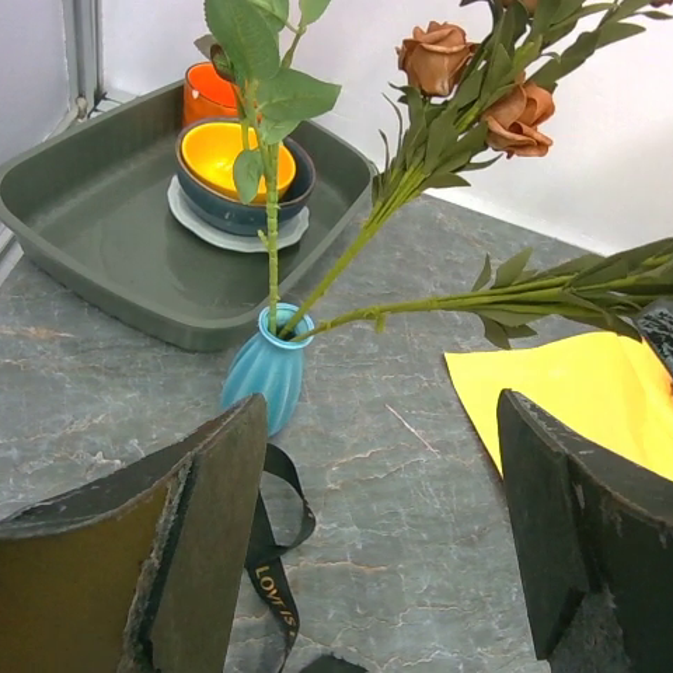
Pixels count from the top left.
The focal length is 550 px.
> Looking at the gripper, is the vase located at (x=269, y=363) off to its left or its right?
left
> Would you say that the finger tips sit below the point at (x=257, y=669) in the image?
no
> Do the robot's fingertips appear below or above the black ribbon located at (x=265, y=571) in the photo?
above
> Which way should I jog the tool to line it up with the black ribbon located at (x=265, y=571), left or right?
left
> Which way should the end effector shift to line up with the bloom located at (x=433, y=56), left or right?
right
